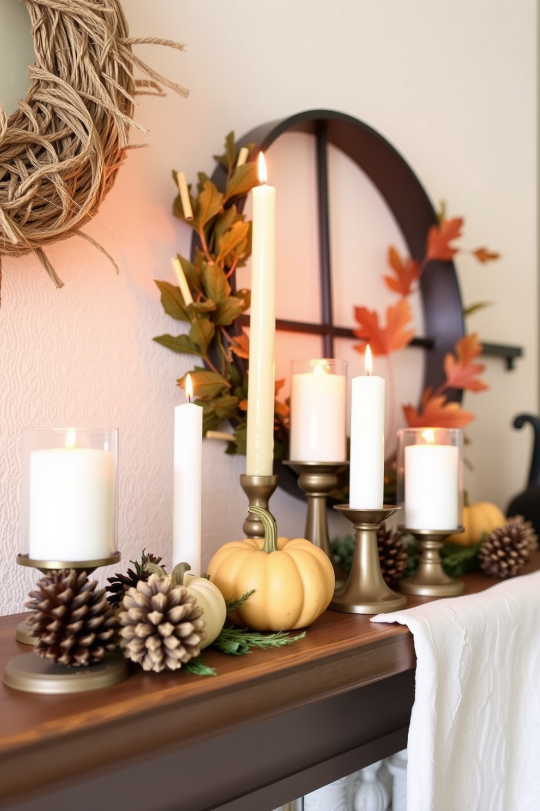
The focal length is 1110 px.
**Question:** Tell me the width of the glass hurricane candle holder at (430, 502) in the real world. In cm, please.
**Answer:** 6.4 centimetres

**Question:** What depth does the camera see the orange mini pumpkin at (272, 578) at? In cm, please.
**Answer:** 92.7 centimetres

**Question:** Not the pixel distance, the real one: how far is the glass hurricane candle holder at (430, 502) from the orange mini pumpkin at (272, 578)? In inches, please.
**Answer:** 10.1 inches

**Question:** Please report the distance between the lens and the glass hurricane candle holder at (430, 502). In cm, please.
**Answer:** 112.4 centimetres

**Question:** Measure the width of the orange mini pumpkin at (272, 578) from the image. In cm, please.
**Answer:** 10.4 centimetres

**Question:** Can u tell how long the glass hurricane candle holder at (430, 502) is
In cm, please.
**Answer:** 17.1 centimetres

